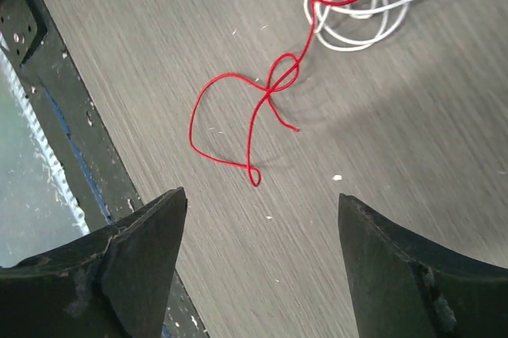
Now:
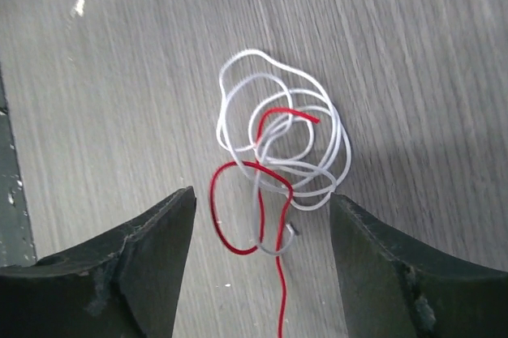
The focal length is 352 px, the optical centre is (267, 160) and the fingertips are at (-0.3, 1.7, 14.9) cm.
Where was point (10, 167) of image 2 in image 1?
[82, 94]
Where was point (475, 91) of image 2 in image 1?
out of view
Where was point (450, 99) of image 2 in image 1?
out of view
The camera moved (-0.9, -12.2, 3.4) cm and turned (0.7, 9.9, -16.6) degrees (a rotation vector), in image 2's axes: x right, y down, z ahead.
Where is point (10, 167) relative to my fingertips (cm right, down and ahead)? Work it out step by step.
Same point in image 1: (82, 94)
Lens distortion: small
With the camera's turn undone = (82, 94) rotated by (-0.7, -9.9, 16.6) degrees = (28, 27)
Parallax in y = 27 - 167 = -140 px
Pixels from centre = 27 - 160 = -133 px
Depth = (focal length * move down - pixels from centre * move ahead) / parallax = (352 * (-12.2) - (-133) * 3.4) / (-140) = (-4294.4 - (-452.2)) / (-140) = -3842.2 / (-140) = 27.4 cm
Right of the camera ≈ -20.2 cm
Down from the camera ≈ 0.6 cm
From the fingertips = (right, down, depth) - fingertips = (-20.2, 0.6, 27.4) - (-0.3, 1.7, 14.9) = (-19.9, -1.1, 12.5) cm
Between the fingers? no
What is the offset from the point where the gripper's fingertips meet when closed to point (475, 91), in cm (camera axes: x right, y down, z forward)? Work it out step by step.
Same point in image 1: out of view, so can't triangulate
Depth by eye ≈ 13.4 cm
Right of the camera = (x - centre x) * depth / focal length = (475 - 267) * 13.4 / 352 = 7.9 cm
Down from the camera = (y - centre y) * depth / focal length = (91 - 160) * 13.4 / 352 = -2.6 cm
From the fingertips = (right, down, depth) - fingertips = (7.9, -2.6, 13.4) - (-0.3, 1.7, 14.9) = (8.2, -4.3, -1.5) cm
Between the fingers? no
